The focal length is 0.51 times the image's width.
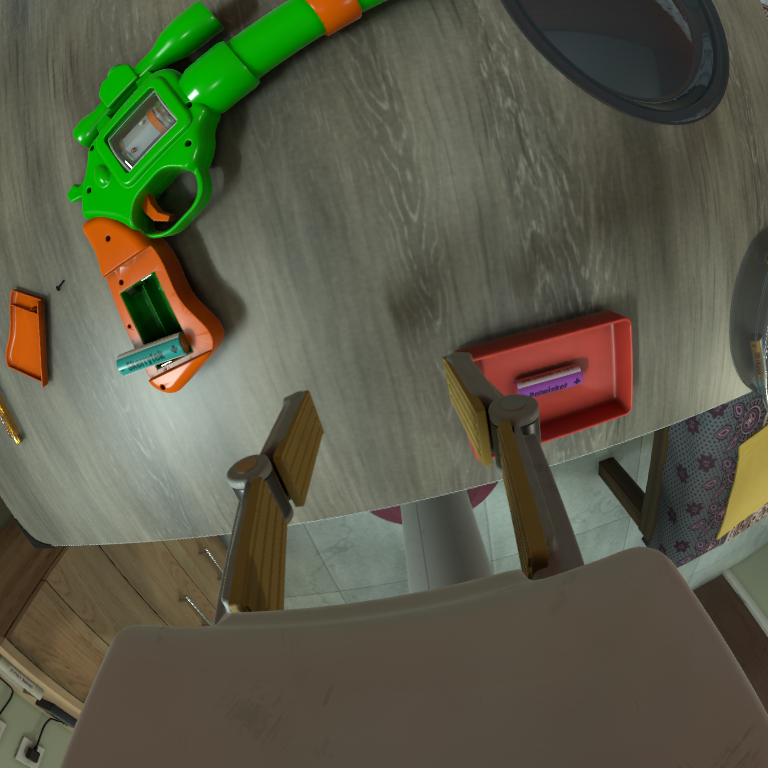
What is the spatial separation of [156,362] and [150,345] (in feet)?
0.037

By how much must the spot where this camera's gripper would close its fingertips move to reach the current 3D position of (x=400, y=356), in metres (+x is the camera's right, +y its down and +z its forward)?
(0.012, -0.030, 0.083)

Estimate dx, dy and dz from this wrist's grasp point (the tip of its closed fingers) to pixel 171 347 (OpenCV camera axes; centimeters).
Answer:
(-12.5, -3.4, 3.7)

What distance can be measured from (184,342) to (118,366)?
0.049 meters

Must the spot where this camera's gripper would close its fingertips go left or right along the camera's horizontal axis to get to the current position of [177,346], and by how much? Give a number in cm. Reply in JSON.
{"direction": "left", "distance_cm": 12.1}

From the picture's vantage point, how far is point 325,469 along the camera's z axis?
0.287m

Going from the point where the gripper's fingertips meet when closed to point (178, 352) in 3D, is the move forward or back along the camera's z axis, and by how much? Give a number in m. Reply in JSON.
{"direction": "forward", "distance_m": 0.040}

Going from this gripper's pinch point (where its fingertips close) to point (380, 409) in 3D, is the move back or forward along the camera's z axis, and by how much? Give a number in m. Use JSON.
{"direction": "forward", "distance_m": 0.097}

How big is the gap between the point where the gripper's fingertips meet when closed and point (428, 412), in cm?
10.5

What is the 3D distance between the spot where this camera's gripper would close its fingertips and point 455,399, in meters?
0.033

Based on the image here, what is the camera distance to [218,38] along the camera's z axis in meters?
0.165

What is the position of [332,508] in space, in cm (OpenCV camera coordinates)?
(-4.1, 10.0, 30.3)

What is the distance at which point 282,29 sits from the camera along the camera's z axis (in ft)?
0.470

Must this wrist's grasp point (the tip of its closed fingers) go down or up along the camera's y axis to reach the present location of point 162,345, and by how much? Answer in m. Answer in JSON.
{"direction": "up", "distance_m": 0.035}

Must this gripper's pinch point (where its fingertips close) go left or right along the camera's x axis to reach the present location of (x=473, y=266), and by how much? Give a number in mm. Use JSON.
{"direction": "right", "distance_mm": 57}

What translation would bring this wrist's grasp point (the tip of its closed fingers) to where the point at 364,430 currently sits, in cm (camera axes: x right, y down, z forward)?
(-1.3, 2.0, 10.3)

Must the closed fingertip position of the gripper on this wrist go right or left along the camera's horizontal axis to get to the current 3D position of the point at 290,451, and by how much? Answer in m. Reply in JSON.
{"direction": "left", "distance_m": 0.034}

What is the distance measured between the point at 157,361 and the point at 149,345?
0.011 meters

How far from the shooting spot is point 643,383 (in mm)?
269

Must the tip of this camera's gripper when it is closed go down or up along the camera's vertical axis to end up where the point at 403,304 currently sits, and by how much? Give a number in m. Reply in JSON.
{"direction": "up", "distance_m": 0.062}
